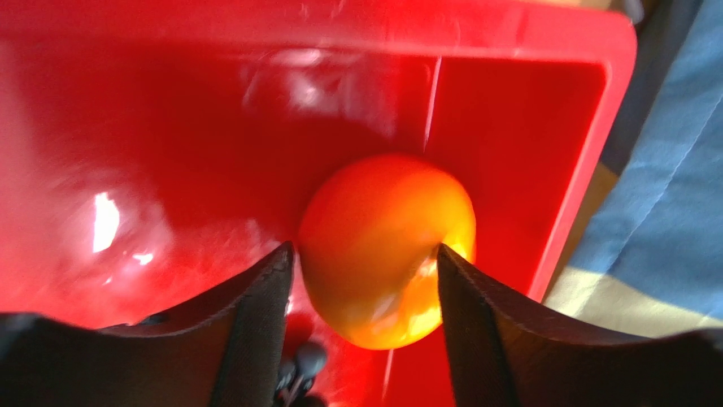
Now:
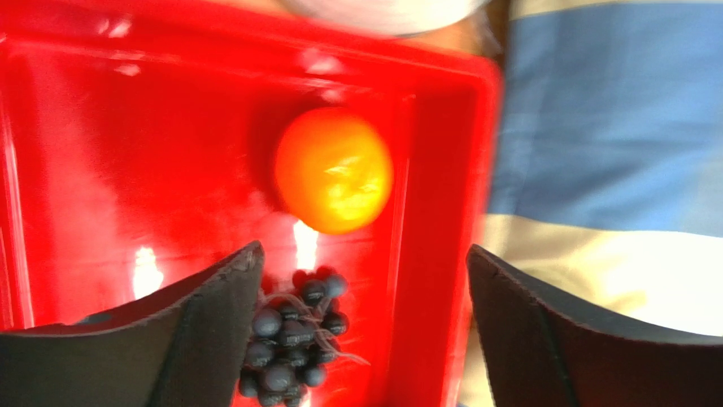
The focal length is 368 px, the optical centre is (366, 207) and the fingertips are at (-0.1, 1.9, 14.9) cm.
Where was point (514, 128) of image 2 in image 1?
[649, 162]
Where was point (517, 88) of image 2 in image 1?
[668, 98]
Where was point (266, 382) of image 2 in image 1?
out of view
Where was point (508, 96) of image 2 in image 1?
[651, 113]
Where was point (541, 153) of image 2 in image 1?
[678, 204]
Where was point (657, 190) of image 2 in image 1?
out of view
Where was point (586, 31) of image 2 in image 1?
out of view
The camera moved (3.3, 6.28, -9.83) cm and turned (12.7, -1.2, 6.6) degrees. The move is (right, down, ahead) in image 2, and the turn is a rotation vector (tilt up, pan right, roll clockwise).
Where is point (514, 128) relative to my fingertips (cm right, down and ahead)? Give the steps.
Match in image 1: (649, 162)
Lens distortion: small
Without the rotation = (649, 162) rotated by (-12.7, 1.2, -6.6) degrees = (655, 211)
Shift in x = 655 - 514 = 141 px
Pixels from centre = 655 - 366 = 289 px
Depth = (focal length × move right - pixels from centre × move ahead) / shift = (368 × 3.3 - 289 × (-9.83)) / 141 = (1214.4 - (-2840.87)) / 141 = 4055.27 / 141 = 28.8 cm
Right of the camera = (x - centre x) × depth / focal length = (514 - 366) × 28.8 / 368 = 11.6 cm
Down from the camera = (y - centre y) × depth / focal length = (128 - 207) × 28.8 / 368 = -6.2 cm
From the fingertips = (right, down, depth) - fingertips = (11.6, -6.2, 28.8) - (-0.1, 1.9, 14.9) = (11.7, -8.1, 13.9) cm
Between the fingers? no
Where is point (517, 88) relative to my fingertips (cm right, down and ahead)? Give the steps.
Match in image 1: (668, 98)
Lens distortion: small
Without the rotation = (668, 98) rotated by (-12.7, 1.2, -6.6) degrees = (656, 149)
Shift in x = 656 - 517 = 139 px
Pixels from centre = 656 - 366 = 290 px
Depth = (focal length × move right - pixels from centre × move ahead) / shift = (368 × 3.3 - 290 × (-9.83)) / 139 = (1214.4 - (-2850.7)) / 139 = 4065.1 / 139 = 29.2 cm
Right of the camera = (x - centre x) × depth / focal length = (517 - 366) × 29.2 / 368 = 12.0 cm
Down from the camera = (y - centre y) × depth / focal length = (88 - 207) × 29.2 / 368 = -9.4 cm
From the fingertips = (right, down, depth) - fingertips = (12.0, -9.4, 29.2) - (-0.1, 1.9, 14.9) = (12.1, -11.3, 14.3) cm
Between the fingers? no
